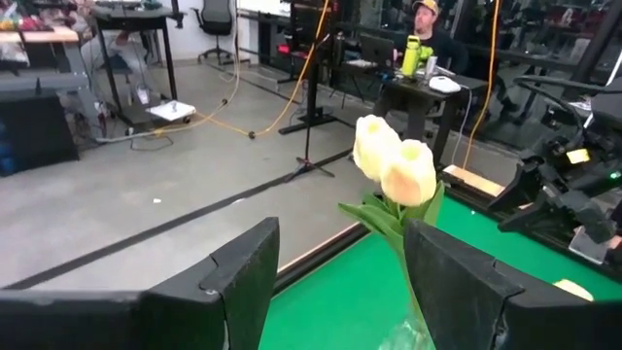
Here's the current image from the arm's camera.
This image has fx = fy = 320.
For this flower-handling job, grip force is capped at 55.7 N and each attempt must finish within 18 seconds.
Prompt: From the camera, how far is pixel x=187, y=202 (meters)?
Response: 2.07

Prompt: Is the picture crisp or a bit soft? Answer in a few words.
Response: A bit soft and grainy.

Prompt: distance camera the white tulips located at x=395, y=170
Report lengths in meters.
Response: 0.19

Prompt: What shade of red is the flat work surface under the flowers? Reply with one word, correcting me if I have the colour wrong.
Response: Green

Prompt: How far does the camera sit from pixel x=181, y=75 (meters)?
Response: 4.39

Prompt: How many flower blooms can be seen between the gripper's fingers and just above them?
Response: There are two blooms.

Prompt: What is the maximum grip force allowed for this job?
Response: The maximum grip force allowed is 55.7 N.

